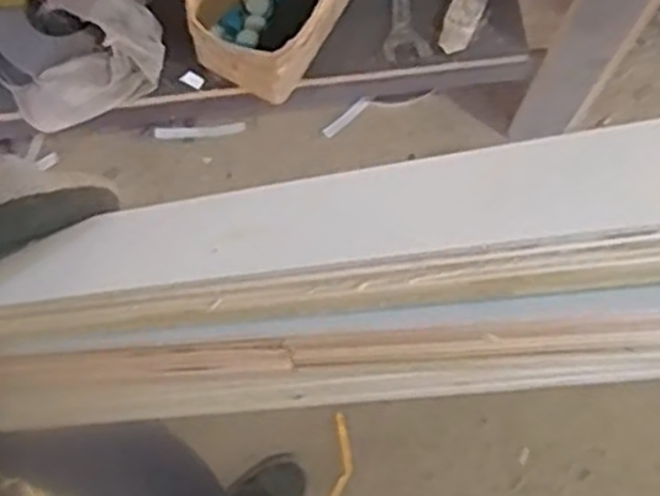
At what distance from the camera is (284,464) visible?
4.734 feet

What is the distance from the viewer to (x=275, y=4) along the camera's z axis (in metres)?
1.316

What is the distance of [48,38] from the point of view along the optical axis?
4.194 ft

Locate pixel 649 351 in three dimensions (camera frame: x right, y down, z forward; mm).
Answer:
(84, 26, 233)

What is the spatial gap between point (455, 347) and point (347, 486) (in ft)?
4.185

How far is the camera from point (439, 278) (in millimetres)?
251

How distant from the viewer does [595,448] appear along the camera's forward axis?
1482 mm

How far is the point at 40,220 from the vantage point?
0.360 metres

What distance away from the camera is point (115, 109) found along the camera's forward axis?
128.8 centimetres

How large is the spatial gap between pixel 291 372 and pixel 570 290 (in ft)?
0.306

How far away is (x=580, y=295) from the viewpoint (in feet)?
0.788

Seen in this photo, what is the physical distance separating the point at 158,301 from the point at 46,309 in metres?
0.050

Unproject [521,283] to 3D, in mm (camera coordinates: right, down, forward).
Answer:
(54, 9, 244)

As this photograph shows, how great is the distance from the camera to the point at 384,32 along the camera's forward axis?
1320 millimetres

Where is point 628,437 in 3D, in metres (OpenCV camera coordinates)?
(0.500, 0.312, 1.493)

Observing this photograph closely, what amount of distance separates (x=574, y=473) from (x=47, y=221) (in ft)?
4.239
